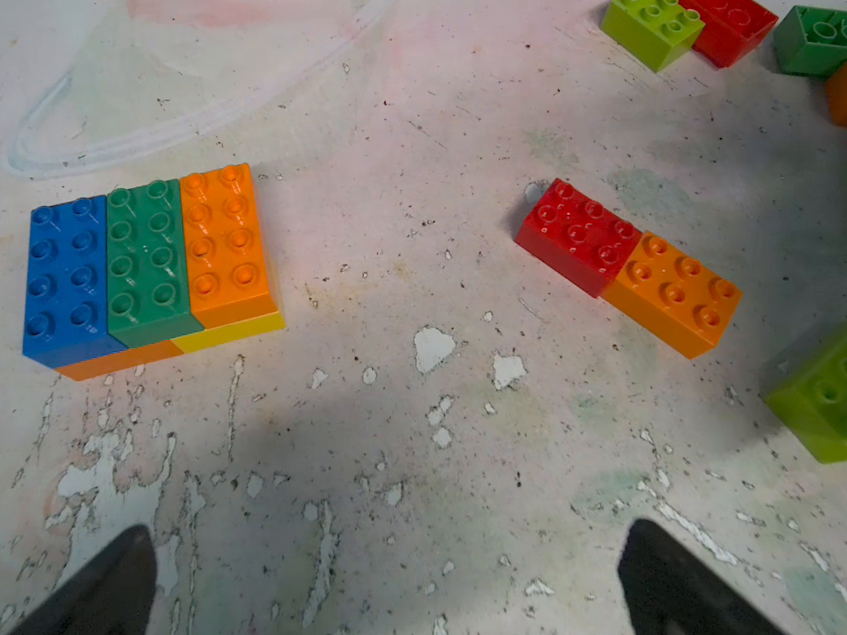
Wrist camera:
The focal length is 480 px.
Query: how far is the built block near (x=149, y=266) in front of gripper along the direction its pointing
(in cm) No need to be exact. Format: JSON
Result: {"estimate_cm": 11}
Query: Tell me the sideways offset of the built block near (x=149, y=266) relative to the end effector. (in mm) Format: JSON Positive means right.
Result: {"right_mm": -99}
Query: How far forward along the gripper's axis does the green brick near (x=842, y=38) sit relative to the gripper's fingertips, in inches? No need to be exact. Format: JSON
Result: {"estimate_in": 10}
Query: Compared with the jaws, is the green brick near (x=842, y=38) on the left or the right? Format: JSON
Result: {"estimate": "right"}
